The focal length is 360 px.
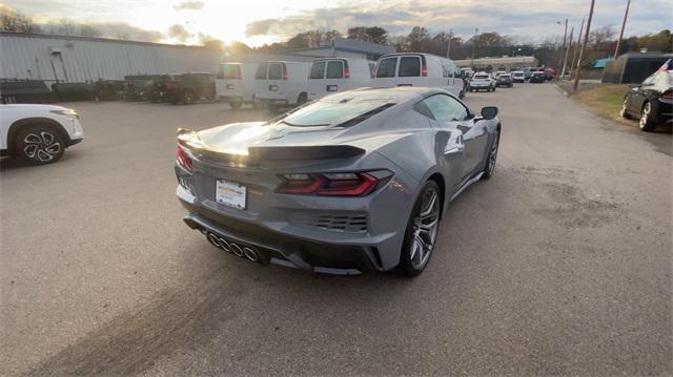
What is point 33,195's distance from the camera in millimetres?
4828

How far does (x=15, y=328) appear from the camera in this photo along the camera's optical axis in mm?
2350

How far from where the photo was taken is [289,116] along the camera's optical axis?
374 centimetres

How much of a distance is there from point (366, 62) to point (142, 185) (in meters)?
11.3

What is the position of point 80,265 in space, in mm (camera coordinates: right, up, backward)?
(-2189, -656, -3088)

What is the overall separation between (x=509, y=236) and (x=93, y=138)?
32.3 ft

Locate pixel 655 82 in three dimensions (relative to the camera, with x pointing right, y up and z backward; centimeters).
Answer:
(856, 285, -969)

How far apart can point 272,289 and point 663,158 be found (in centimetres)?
791

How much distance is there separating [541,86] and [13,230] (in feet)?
148

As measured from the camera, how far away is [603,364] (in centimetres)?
204

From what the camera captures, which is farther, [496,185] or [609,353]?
[496,185]

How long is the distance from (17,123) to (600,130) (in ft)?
43.7

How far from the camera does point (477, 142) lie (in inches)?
174

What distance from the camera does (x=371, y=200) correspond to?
7.16 feet

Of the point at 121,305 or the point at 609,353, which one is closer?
the point at 609,353

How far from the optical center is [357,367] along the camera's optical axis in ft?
6.75

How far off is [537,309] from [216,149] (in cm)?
252

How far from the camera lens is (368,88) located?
4.34 m

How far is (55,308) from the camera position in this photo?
8.32 ft

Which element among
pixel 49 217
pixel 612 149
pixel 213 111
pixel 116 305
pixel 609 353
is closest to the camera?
pixel 609 353

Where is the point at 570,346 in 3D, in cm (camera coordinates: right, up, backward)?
(141, -95, -218)

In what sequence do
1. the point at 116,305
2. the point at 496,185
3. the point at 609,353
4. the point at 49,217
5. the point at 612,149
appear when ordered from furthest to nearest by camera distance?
1. the point at 612,149
2. the point at 496,185
3. the point at 49,217
4. the point at 116,305
5. the point at 609,353

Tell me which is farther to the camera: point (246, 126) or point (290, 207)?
point (246, 126)
